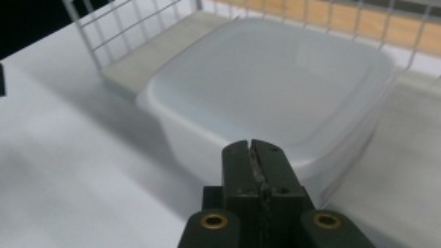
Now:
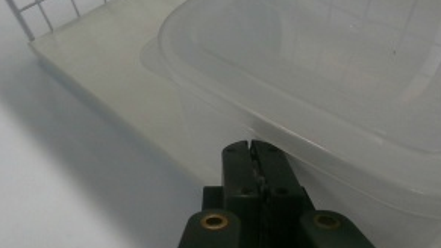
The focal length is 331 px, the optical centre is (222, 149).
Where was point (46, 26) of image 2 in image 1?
[109, 59]
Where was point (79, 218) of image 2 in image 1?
[144, 173]
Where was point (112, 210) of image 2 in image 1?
[165, 167]
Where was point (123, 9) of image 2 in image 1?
[161, 44]
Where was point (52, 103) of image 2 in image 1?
[118, 109]
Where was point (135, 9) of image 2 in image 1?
[170, 43]
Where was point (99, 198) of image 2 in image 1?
[156, 161]
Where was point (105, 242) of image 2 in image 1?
[162, 185]
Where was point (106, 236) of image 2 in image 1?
[163, 181]
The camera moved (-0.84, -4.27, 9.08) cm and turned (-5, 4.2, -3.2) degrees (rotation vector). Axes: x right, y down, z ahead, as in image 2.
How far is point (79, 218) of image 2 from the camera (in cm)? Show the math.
Match in image 1: (144, 173)
Lens distortion: small
With the camera's turn undone = (144, 173) rotated by (5, -4.2, 3.2) degrees = (118, 139)
Parallax in y = 139 - 218 = -79 px
Pixels from centre = 139 - 149 = -10 px
Depth = (focal length * move down - pixels from centre * move ahead) / parallax = (331 * (-4.27) - (-10) * 9.08) / (-79) = (-1413.37 - (-90.8)) / (-79) = -1322.57 / (-79) = 16.7 cm
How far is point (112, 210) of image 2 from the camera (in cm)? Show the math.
Match in image 1: (165, 167)
Lens distortion: small
With the camera's turn undone = (165, 167) rotated by (5, -4.2, 3.2) degrees = (140, 134)
Parallax in y = 134 - 210 = -76 px
Pixels from centre = 134 - 149 = -15 px
Depth = (focal length * move down - pixels from centre * move ahead) / parallax = (331 * (-4.27) - (-15) * 9.08) / (-76) = (-1413.37 - (-136.2)) / (-76) = -1277.17 / (-76) = 16.8 cm
